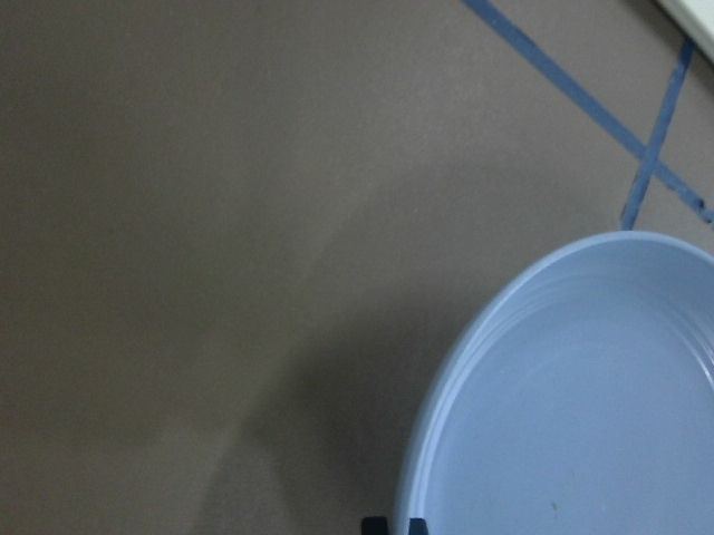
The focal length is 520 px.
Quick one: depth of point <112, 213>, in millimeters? 164 millimeters, roughly.
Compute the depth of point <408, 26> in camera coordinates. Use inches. Looks like 8.2 inches.
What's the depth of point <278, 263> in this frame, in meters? It's 0.185 meters away.
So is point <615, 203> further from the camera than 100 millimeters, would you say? Yes.
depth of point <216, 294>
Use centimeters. Maybe 17.7 centimeters.
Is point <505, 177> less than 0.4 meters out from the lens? Yes.
